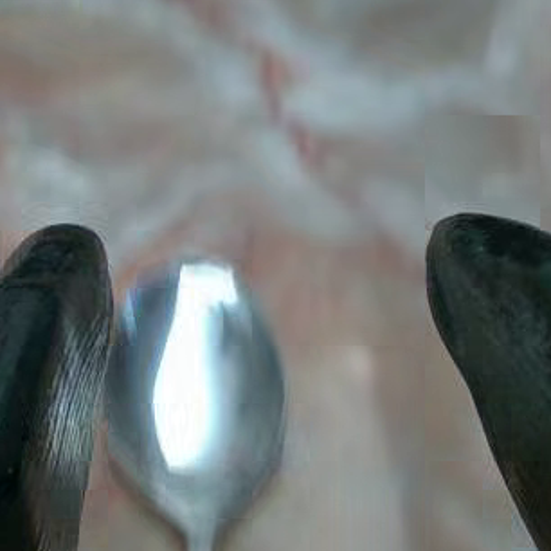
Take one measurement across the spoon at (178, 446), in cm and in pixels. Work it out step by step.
Actual size ≈ 3.5 cm
Endpoints: (108, 446), (281, 446)
Size in pixels = 281 − 108 = 173 px
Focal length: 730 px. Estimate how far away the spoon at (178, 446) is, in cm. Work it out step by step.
Distance from the camera = focal length × actual size ÷ size in pixels = 730 × 3.5 ÷ 173 = 14.8 cm
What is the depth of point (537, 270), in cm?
7.7
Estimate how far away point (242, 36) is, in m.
0.34
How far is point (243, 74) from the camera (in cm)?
30.4
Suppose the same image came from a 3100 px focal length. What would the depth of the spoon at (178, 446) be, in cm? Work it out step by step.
Distance from the camera = focal length × actual size ÷ size in pixels = 3100 × 3.5 ÷ 173 = 62.7 cm
